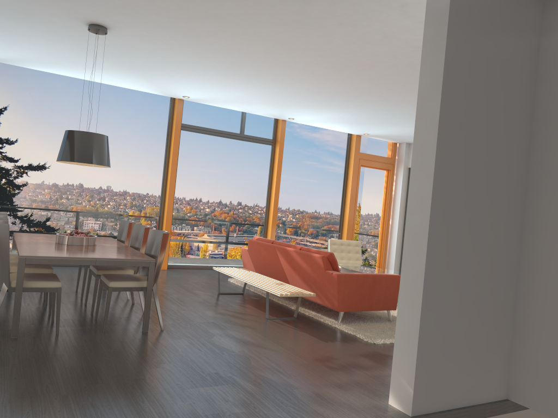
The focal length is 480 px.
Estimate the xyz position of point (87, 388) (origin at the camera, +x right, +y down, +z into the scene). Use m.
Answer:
(-1.28, 1.23, 3.22)

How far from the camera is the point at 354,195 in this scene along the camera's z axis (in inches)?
432

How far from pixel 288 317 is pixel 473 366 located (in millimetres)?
2636

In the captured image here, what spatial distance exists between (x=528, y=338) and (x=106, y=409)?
120 inches

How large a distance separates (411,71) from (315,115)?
3.35 m

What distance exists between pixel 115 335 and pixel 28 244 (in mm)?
1373

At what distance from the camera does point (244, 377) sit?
372cm

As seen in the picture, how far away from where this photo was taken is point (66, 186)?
320 inches

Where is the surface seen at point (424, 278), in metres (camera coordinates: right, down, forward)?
(0.99, 0.50, 3.28)

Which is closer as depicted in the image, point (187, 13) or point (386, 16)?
point (386, 16)

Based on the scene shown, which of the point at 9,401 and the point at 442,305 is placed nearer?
the point at 9,401

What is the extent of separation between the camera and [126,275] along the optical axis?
4.98 m

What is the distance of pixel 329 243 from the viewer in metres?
9.25

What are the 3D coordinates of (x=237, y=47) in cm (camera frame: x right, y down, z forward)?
(-48, -184, 564)

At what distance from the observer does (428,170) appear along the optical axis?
10.9 feet

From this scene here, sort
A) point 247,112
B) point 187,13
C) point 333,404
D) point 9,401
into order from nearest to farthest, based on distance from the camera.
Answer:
1. point 9,401
2. point 333,404
3. point 187,13
4. point 247,112

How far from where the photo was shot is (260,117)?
9909 mm

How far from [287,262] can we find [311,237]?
4.17 meters

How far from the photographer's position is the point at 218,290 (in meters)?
7.02

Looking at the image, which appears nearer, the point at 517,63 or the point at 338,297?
the point at 517,63

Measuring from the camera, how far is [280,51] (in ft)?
18.5

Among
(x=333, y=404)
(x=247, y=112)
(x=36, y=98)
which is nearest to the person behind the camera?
(x=333, y=404)

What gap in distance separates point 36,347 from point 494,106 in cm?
406
